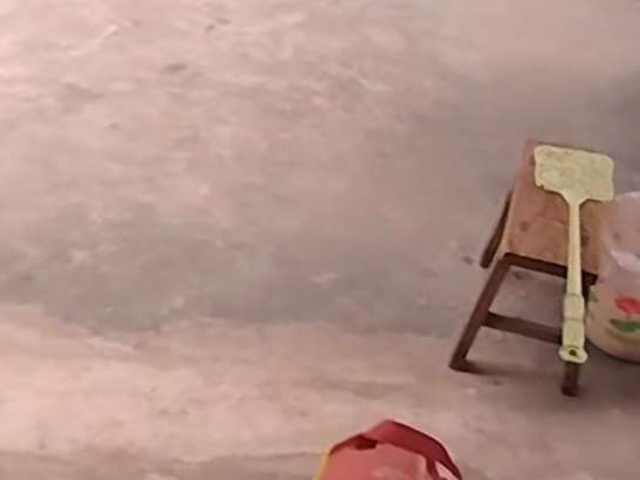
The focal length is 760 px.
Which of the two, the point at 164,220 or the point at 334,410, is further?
the point at 164,220

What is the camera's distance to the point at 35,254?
5.029 ft

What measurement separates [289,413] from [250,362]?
14.2 centimetres

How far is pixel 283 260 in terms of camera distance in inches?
60.74

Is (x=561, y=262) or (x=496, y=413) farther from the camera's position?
(x=496, y=413)

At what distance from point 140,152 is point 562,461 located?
119.9 centimetres

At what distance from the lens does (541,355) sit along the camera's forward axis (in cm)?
128.8

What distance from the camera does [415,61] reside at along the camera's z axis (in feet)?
7.00

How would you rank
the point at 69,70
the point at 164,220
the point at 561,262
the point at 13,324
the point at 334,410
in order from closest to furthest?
the point at 561,262, the point at 334,410, the point at 13,324, the point at 164,220, the point at 69,70

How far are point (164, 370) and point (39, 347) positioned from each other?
22.6cm

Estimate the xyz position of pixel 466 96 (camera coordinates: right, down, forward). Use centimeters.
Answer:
(40.1, -39.3, 206.3)

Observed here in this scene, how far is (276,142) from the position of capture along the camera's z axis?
1850mm

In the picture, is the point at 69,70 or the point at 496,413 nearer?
the point at 496,413

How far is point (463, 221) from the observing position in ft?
5.46

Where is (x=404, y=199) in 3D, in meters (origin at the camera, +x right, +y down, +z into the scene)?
(0.189, -0.091, 1.696)

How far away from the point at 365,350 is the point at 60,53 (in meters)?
1.36

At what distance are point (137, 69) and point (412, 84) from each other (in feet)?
2.50

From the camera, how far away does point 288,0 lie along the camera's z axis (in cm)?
239.4

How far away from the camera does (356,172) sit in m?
1.68

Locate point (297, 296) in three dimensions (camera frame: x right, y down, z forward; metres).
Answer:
(-0.042, 0.108, 1.444)

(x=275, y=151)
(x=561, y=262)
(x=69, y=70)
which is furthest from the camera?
(x=69, y=70)

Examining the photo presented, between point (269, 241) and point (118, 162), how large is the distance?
1.679ft

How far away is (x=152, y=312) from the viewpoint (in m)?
1.43
